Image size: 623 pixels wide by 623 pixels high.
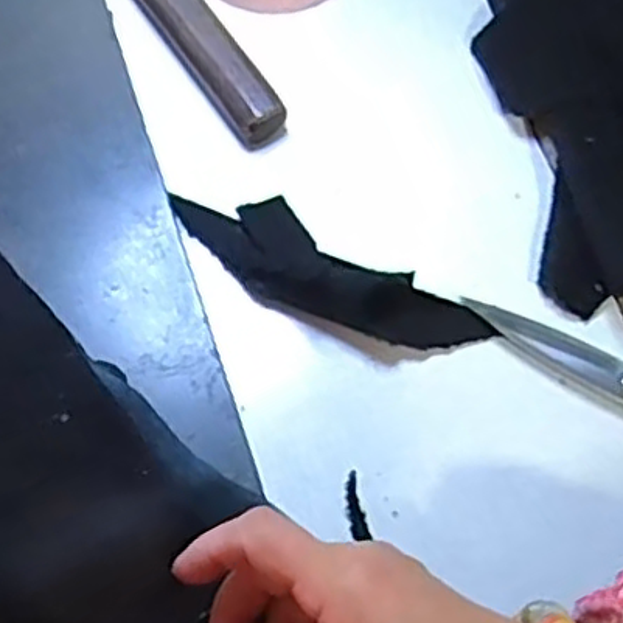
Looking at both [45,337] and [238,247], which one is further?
[238,247]

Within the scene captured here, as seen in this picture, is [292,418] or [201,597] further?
[292,418]

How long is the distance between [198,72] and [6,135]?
0.342ft

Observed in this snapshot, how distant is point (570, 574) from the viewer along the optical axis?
0.379 meters

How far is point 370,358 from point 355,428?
3.5 cm

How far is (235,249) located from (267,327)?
41mm

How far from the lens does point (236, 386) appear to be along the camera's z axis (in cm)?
41.5

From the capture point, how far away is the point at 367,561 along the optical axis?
290 millimetres

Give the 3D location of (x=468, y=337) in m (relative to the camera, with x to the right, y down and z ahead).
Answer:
(0.073, 0.014, 0.431)

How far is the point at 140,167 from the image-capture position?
0.429 m

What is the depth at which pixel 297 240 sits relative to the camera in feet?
1.421

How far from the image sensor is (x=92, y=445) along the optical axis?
1.186 feet

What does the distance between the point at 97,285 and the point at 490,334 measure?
0.185 metres

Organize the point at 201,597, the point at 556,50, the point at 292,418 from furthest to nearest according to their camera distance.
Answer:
the point at 556,50, the point at 292,418, the point at 201,597

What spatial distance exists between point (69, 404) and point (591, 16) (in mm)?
314

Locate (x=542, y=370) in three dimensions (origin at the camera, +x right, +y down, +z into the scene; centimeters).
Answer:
(10.9, 2.9, 43.1)

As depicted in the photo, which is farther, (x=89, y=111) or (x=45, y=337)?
(x=89, y=111)

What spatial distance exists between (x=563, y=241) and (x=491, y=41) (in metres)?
0.121

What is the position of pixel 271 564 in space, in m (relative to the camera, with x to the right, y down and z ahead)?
(-0.014, 0.085, 0.293)

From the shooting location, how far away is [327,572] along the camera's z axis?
287mm

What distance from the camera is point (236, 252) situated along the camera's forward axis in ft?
1.418

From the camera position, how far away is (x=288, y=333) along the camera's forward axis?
0.428 meters

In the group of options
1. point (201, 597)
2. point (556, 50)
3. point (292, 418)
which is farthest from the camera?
point (556, 50)
